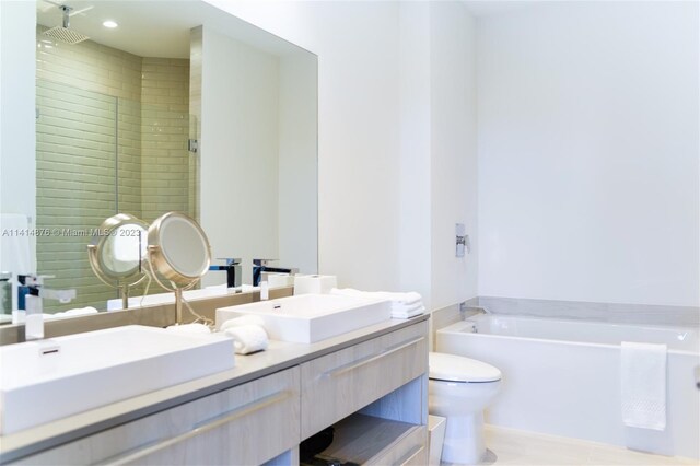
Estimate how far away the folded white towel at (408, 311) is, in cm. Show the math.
Endpoints: (391, 312), (425, 311)
True size ≈ 12.5 cm
Size in pixels = √((425 − 391)² + (312 − 311)²) = 34 px
Focal length ≈ 550 px
Distance = focal length × true size ÷ size in pixels = 550 × 12.5 ÷ 34 = 202.2 cm
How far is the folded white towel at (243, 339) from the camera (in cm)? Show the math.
Endpoints: (223, 333), (266, 333)
True size ≈ 11.1 cm
Size in pixels = 266 − 223 = 43 px
Distance = focal length × true size ÷ size in pixels = 550 × 11.1 ÷ 43 = 142.0 cm
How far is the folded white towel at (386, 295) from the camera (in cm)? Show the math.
Endpoints: (330, 293), (422, 298)
True size ≈ 35.2 cm
Size in pixels = √((422 − 330)² + (298 − 293)²) = 92 px
Distance = focal length × true size ÷ size in pixels = 550 × 35.2 ÷ 92 = 210.4 cm
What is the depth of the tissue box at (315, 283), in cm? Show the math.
Endpoints: (293, 285), (337, 283)
True size ≈ 17.9 cm
Size in pixels = √((337 − 293)² + (285 − 283)²) = 44 px
Distance = focal length × true size ÷ size in pixels = 550 × 17.9 ÷ 44 = 223.8 cm
